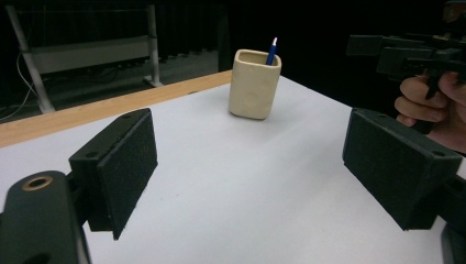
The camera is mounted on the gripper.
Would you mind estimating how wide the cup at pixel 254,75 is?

7.6 cm

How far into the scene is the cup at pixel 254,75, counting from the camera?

It's 40.0 cm away.

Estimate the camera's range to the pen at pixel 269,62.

I'd say 43.0 cm.

